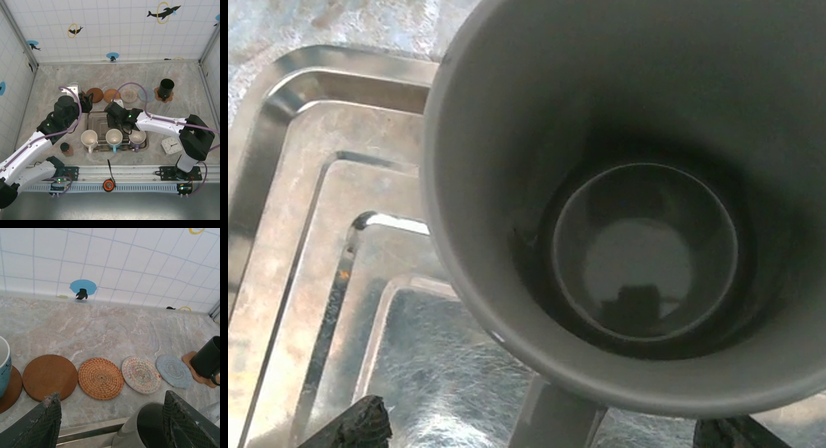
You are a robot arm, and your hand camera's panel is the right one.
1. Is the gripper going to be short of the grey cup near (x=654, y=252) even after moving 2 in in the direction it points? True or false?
True.
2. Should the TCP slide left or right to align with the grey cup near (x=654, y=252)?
Should be right.
